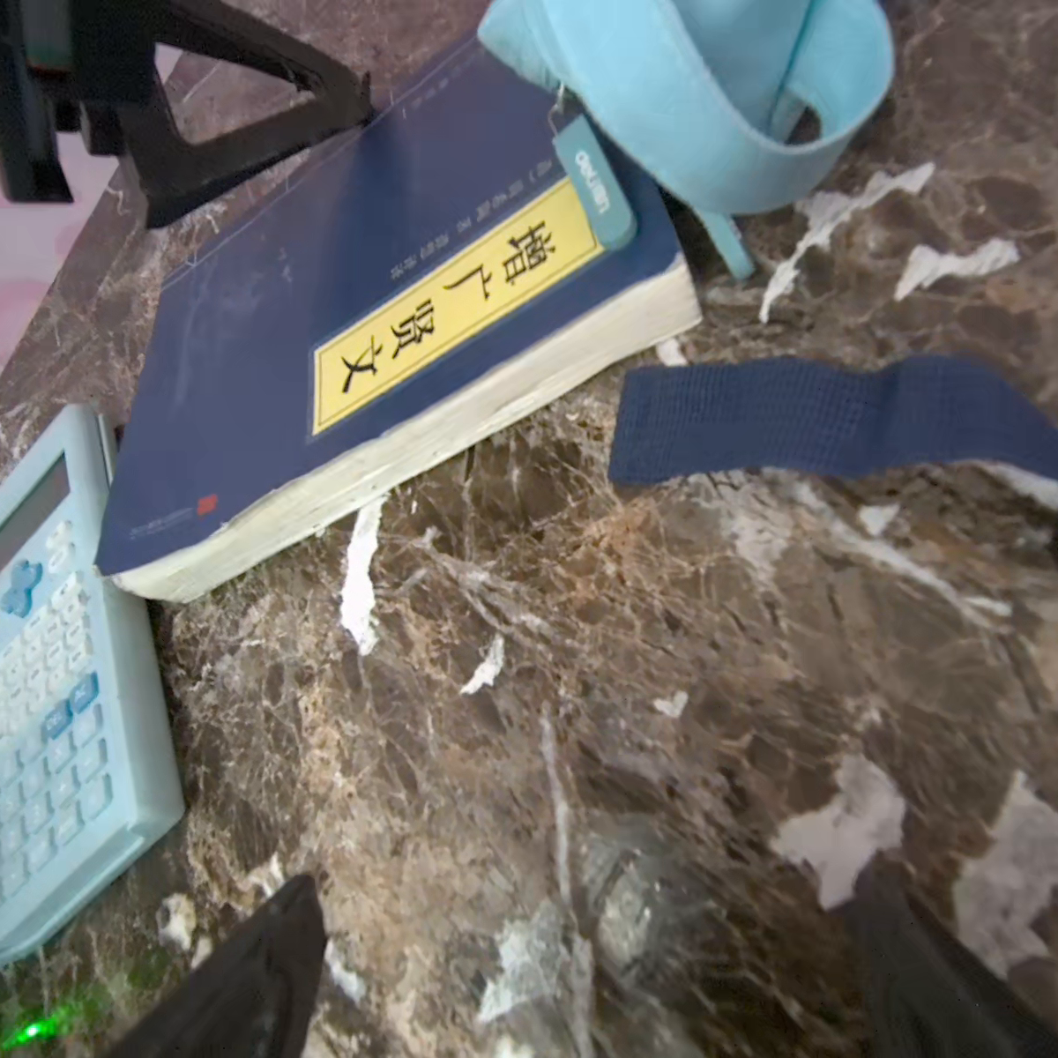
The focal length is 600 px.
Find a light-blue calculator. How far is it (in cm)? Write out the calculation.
Position in the image: (47, 694)
Opposite edges: (70, 405), (76, 914)
Size in pixels = √((76 - 70)² + (914 - 405)²) = 509 px
Real size ≈ 16.9 cm
Distance = focal length × real size / size in pixels = 600 × 16.9 / 509 = 19.9 cm
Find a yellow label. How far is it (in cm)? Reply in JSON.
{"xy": [383, 312], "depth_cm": 16.7}
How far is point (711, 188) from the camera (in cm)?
9.6
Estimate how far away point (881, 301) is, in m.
0.123
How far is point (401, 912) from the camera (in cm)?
13.6
